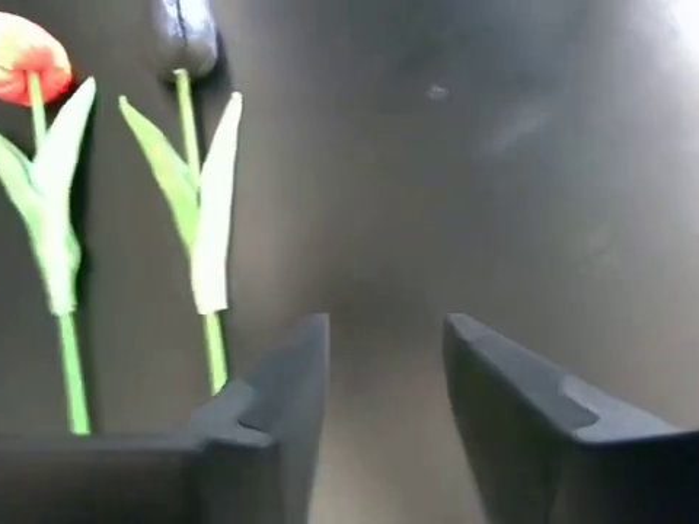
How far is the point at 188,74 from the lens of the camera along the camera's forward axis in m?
0.21

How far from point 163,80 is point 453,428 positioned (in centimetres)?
21.9

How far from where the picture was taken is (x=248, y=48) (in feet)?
0.77

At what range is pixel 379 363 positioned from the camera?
0.742ft

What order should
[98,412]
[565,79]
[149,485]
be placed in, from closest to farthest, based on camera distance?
1. [149,485]
2. [98,412]
3. [565,79]

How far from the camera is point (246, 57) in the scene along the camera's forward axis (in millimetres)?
234

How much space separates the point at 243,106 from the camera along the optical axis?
0.759ft

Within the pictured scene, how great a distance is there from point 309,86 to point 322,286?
99 millimetres

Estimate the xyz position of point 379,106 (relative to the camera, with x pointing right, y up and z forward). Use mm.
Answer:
(15, 77, 236)

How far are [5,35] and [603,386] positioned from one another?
314mm

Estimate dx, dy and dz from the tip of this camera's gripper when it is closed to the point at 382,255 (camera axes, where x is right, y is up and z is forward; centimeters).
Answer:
(0.5, 2.1, 12.1)

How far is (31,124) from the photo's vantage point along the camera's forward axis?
22.4 centimetres

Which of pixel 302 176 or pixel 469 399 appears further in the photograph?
pixel 302 176

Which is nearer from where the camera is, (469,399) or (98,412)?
(469,399)

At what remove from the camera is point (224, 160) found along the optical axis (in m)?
0.22

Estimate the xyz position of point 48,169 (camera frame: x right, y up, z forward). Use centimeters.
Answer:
(-13.3, 4.1, 20.7)

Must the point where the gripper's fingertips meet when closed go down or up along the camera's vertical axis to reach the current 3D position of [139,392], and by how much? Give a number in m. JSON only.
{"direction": "down", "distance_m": 0.043}

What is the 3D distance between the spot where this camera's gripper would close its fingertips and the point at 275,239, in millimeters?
130

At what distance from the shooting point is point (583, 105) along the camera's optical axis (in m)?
0.24

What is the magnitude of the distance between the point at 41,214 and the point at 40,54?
6.9 cm

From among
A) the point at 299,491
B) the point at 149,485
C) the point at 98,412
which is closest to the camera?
the point at 149,485

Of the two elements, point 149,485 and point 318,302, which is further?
point 318,302

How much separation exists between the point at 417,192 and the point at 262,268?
0.274ft

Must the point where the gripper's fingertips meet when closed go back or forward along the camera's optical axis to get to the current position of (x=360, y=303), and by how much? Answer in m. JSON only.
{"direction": "forward", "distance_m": 0.118}

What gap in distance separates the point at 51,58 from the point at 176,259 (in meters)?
0.10

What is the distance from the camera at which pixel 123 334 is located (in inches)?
8.62

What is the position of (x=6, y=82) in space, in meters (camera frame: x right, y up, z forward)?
(-0.148, 0.077, 0.202)
